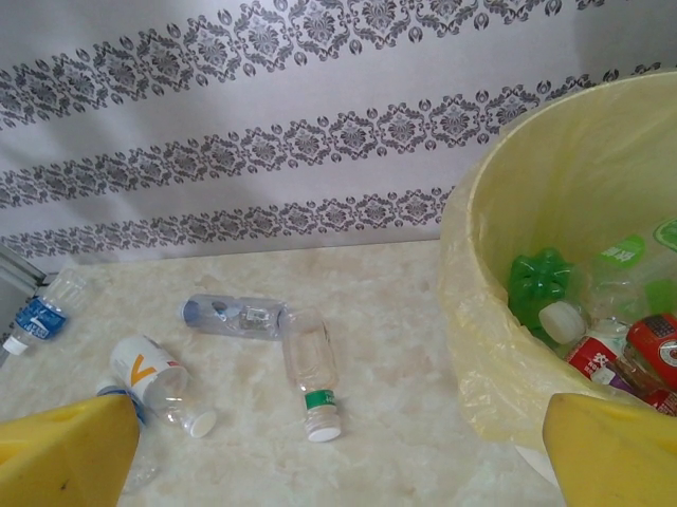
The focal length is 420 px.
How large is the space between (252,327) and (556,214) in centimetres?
40.2

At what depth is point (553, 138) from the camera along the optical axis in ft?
1.042

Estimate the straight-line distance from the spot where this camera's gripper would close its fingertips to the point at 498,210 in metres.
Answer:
0.268

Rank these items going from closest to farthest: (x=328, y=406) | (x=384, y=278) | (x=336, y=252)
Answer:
(x=328, y=406) → (x=384, y=278) → (x=336, y=252)

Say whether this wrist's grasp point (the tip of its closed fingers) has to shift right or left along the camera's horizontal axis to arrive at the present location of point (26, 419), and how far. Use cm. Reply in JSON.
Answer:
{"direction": "left", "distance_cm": 5.8}

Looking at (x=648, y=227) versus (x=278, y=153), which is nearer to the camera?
(x=648, y=227)

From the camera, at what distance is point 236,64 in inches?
17.52

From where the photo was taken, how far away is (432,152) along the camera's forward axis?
50.6 cm

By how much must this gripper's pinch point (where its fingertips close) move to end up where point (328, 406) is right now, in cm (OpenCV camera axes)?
(-1.3, 13.6, 38.7)

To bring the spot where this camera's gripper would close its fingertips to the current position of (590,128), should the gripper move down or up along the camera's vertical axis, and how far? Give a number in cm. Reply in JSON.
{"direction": "up", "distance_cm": 13.6}

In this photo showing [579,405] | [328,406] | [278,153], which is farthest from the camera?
[278,153]

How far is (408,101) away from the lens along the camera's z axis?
0.455 meters

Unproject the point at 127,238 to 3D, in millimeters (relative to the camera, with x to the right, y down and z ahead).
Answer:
(-376, -35, 736)

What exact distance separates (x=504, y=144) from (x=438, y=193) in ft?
0.883

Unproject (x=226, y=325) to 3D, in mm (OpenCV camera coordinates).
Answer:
(-163, 99, 606)

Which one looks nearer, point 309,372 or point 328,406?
point 328,406

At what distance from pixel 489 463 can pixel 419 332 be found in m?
0.172

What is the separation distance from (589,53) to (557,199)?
0.149m

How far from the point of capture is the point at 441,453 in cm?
45.7

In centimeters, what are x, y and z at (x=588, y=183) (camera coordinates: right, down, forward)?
(21.8, -6.5, 35.9)

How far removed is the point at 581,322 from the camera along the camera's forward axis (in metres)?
0.328

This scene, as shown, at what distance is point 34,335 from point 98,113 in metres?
0.423

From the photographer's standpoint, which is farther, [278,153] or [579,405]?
[278,153]

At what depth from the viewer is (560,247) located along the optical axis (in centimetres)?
40.4

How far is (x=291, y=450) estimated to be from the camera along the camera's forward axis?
50.3 centimetres

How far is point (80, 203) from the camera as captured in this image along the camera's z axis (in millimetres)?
672

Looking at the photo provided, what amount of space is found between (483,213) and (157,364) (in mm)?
467
